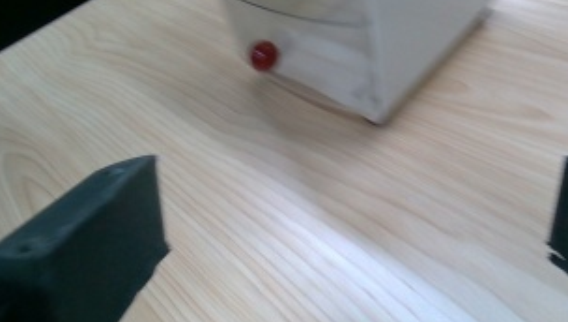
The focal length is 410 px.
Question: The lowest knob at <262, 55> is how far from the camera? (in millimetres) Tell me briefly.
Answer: The distance from the camera to the lowest knob at <262, 55> is 236 millimetres.

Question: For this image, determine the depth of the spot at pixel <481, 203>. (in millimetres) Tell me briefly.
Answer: The distance between the lens and the spot at pixel <481, 203> is 197 millimetres.

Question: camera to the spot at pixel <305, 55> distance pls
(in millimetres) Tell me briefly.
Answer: The spot at pixel <305, 55> is at a depth of 235 millimetres.

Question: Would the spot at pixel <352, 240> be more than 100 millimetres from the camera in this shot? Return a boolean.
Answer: true

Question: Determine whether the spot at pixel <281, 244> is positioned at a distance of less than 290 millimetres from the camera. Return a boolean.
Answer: true

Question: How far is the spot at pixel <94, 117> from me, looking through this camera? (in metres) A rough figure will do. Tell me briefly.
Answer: The depth of the spot at pixel <94, 117> is 0.32 metres.

